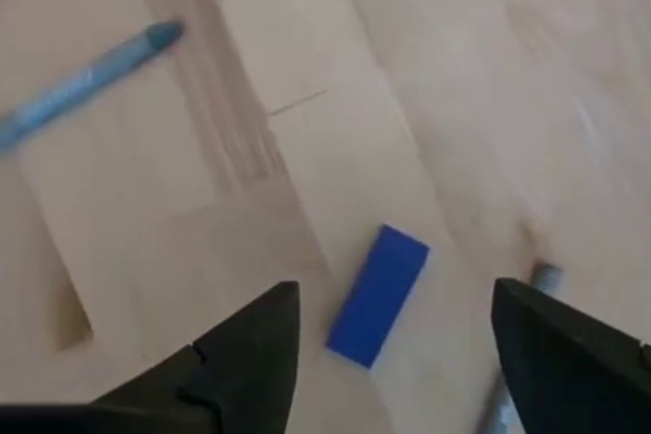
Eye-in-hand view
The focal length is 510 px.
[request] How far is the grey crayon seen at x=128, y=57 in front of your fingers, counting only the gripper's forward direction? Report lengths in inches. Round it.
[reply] The fingertips would draw level with the grey crayon seen at x=128, y=57 after a forward move of 4 in.
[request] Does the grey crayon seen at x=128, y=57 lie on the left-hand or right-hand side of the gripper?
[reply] The grey crayon seen at x=128, y=57 lies to the gripper's left.
